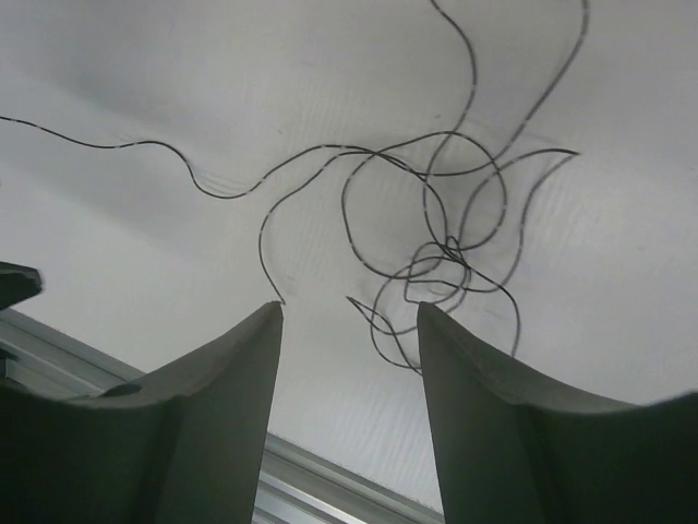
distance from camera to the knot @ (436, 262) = 27 cm
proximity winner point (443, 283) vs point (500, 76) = Point (500, 76)
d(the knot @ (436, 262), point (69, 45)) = 30 cm
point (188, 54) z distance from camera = 28 cm
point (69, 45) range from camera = 30 cm
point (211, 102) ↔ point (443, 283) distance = 19 cm
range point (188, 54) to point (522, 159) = 22 cm
